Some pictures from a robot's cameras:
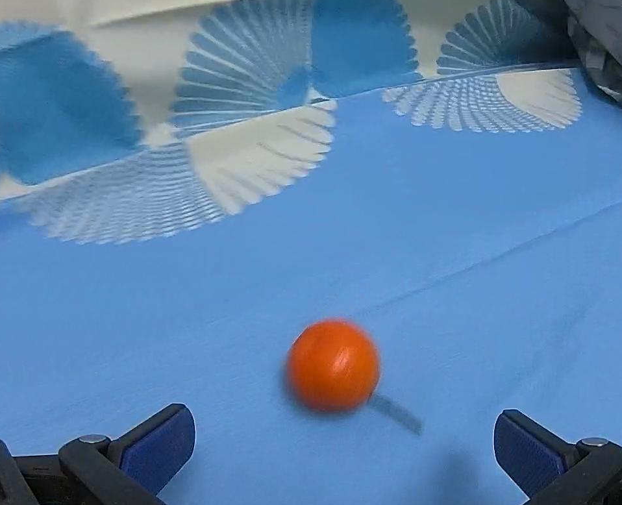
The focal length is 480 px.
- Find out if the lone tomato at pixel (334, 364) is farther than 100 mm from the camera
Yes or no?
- yes
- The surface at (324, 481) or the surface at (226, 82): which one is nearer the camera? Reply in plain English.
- Depth-wise, of the surface at (324, 481) and the surface at (226, 82), the nearer is the surface at (324, 481).
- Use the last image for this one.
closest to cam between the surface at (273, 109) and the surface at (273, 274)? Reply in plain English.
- Depth-wise, of the surface at (273, 109) and the surface at (273, 274), the nearer is the surface at (273, 274).
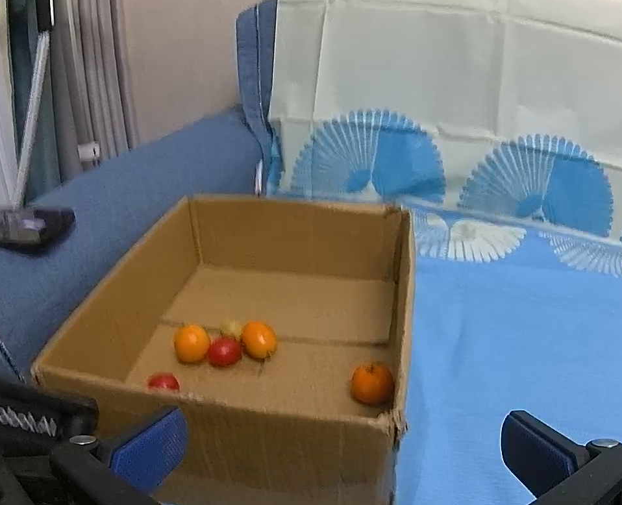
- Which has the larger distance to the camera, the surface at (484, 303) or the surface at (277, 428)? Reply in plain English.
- Of the surface at (484, 303) and the surface at (277, 428), the one farther from the camera is the surface at (484, 303).
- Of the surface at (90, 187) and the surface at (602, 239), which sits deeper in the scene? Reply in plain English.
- Of the surface at (90, 187) and the surface at (602, 239), the one farther from the camera is the surface at (602, 239).
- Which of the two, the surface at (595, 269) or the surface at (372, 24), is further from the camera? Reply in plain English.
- Between the surface at (595, 269) and the surface at (372, 24), the object deeper in the scene is the surface at (372, 24).
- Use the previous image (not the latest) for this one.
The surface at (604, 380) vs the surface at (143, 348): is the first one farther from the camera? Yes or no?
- no
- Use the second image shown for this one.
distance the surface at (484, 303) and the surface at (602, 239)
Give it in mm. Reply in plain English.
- The straight-line distance between the surface at (484, 303) and the surface at (602, 239) is 314 mm.
